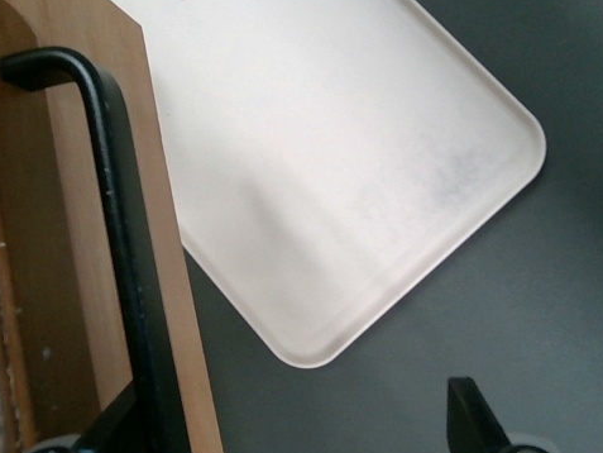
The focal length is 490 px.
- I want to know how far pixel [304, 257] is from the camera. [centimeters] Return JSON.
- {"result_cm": 39.4}
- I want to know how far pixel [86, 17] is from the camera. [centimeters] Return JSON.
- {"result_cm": 20.7}
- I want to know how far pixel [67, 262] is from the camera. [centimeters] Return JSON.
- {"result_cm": 16.2}
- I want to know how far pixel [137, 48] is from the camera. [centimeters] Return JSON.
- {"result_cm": 24.8}
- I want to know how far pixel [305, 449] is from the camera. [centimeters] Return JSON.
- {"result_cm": 39.4}
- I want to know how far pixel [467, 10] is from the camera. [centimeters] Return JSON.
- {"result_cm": 36.5}
